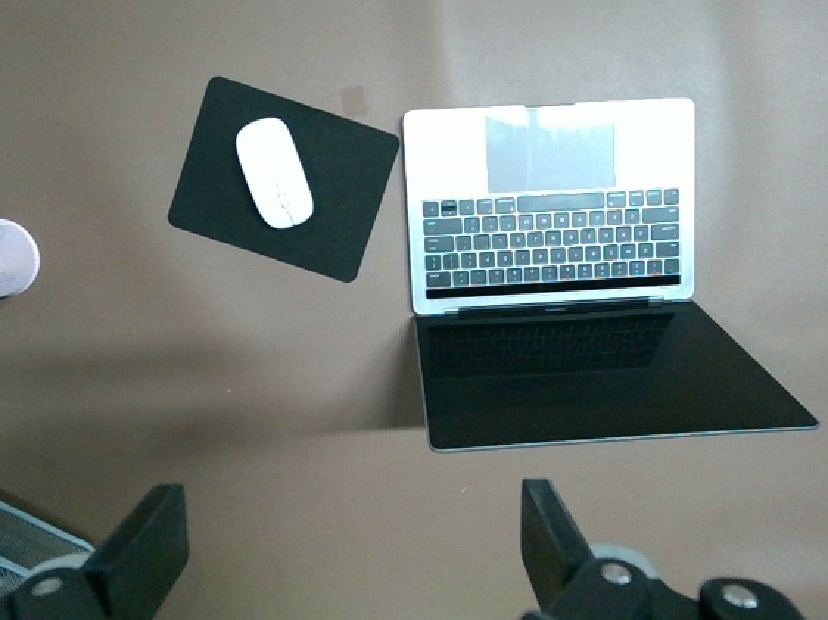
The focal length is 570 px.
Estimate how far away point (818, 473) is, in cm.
63.8
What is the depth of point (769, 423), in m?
0.429
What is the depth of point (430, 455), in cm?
63.0
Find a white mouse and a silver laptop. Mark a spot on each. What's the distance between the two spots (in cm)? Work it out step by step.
White mouse: pixel (267, 155), depth: about 57.2 cm
Silver laptop: pixel (542, 205), depth: about 59.7 cm
Gap across the image: about 28.7 cm
Depth gap = 59.7 - 57.2 = 2.5 cm
Straight-line distance = sqrt(gap across the image^2 + depth gap^2) = sqrt(28.7^2 + 2.5^2) = 28.8 cm
